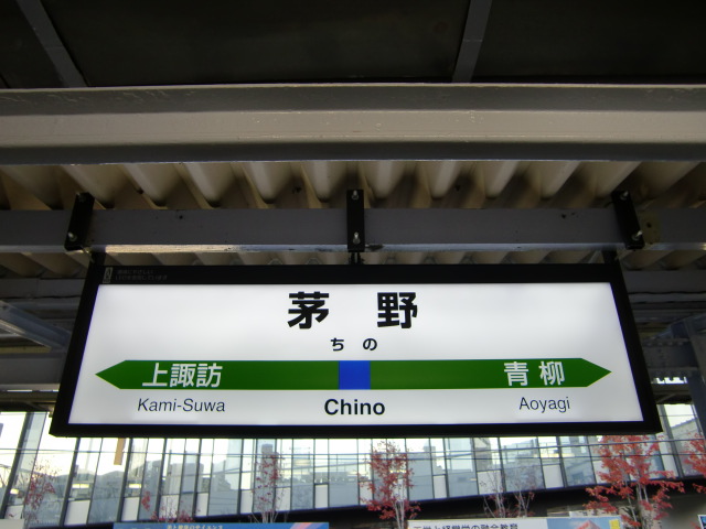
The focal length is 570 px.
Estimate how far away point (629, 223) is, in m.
1.96
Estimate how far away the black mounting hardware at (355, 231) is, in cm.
198.1
